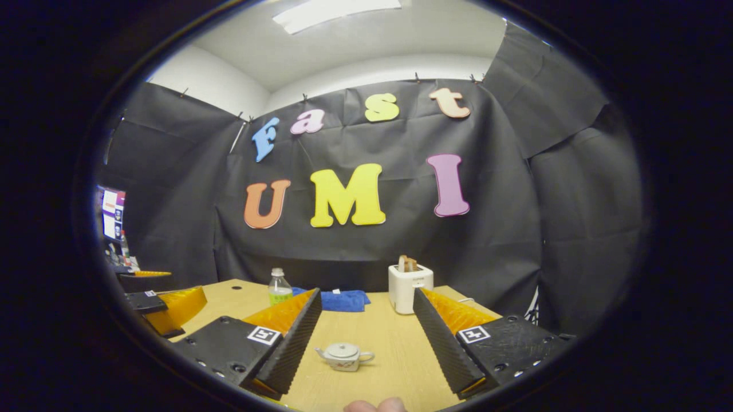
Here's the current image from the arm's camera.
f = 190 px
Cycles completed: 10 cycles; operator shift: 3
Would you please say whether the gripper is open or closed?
The gripper is open.
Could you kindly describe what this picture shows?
A wide-angle view shows black and orange gripper jaws over a wooden surface with a small teapot, a bottle, a blue cloth and a white toaster, in front of black fabric with colourful letters.
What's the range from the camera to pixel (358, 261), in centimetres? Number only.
75.2
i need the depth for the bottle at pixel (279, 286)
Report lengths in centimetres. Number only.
36.5
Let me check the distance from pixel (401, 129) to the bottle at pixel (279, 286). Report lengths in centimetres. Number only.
93.1
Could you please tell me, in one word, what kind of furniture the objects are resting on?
Table
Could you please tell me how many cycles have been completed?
10 cycles
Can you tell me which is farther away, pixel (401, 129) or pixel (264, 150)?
pixel (264, 150)
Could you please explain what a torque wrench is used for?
A torque wrench is used to tighten a nut or bolt to a specific torque.
